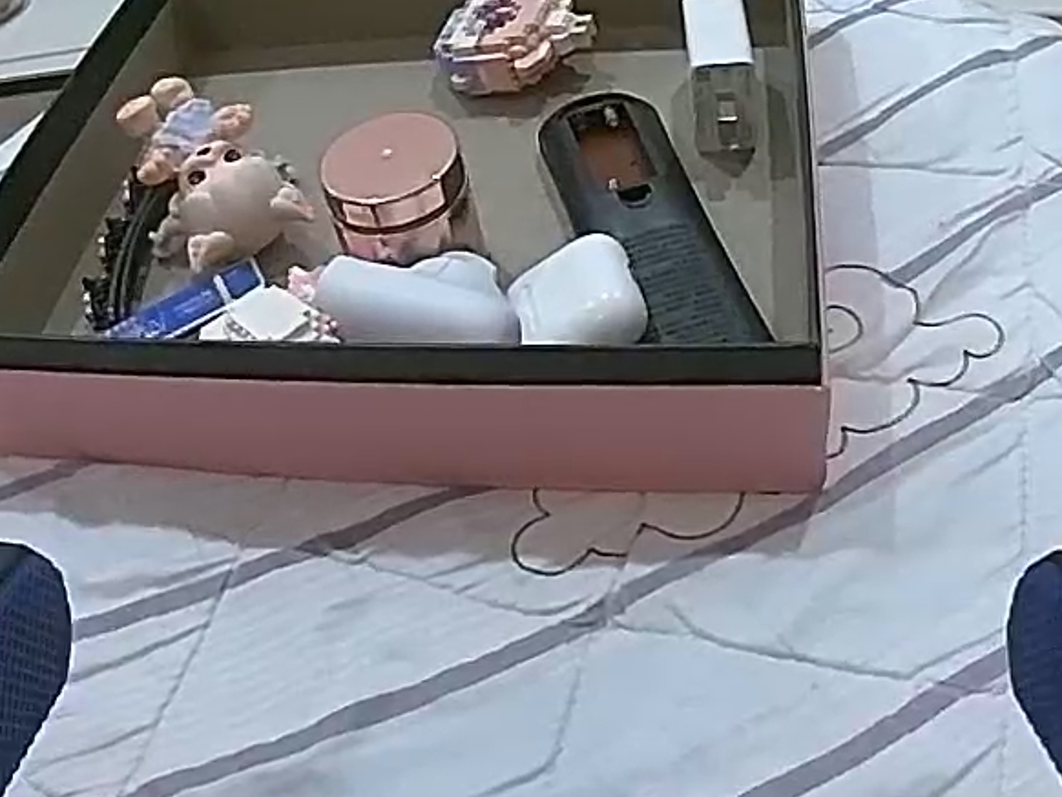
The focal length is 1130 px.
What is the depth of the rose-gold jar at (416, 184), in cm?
34.2
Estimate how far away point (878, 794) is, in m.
0.232
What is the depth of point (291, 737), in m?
0.269
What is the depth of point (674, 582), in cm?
28.8
